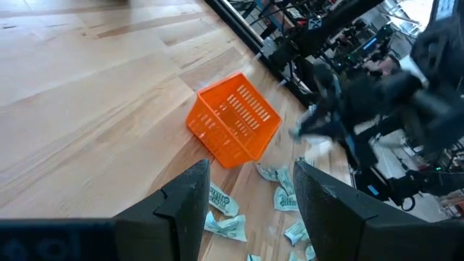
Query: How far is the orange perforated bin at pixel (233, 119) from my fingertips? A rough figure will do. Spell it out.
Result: thirty-one centimetres
